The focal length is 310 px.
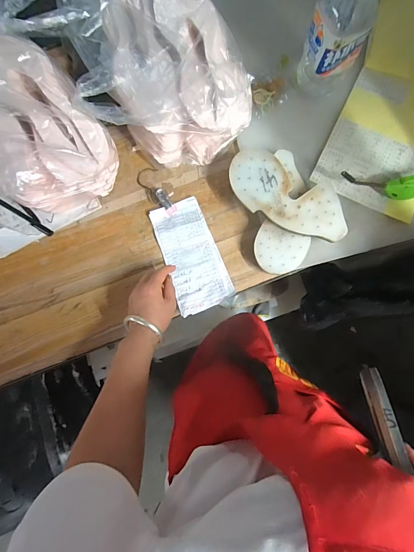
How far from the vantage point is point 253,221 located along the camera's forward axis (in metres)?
0.590

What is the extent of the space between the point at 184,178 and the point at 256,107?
190 mm

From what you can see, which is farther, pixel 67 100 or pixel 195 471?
pixel 67 100

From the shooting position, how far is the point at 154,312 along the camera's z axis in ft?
1.547

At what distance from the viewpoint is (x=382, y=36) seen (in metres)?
0.572

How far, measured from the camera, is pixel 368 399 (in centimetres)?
43.5

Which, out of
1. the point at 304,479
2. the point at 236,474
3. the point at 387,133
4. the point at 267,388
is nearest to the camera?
the point at 304,479

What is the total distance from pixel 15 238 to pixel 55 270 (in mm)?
87

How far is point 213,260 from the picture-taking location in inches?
22.71

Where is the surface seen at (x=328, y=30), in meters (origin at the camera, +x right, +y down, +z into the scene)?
(0.177, -0.358, 0.440)

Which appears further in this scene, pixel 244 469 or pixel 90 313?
pixel 90 313

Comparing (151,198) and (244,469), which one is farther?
(151,198)

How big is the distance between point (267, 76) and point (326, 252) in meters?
0.346

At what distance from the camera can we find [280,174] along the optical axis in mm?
527

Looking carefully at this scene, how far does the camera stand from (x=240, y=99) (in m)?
0.500

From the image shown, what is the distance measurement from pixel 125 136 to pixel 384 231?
1.697 feet

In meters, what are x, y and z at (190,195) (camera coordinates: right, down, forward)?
(-0.030, -0.153, 0.589)

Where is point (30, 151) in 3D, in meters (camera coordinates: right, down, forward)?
(-0.268, -0.190, 0.474)

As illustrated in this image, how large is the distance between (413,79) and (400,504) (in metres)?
0.660

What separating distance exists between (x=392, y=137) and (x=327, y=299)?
33.0 centimetres

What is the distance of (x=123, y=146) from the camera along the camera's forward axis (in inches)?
23.62

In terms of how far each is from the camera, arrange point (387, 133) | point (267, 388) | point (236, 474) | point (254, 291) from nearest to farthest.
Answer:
point (236, 474) → point (267, 388) → point (387, 133) → point (254, 291)

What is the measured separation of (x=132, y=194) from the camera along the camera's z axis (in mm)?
595
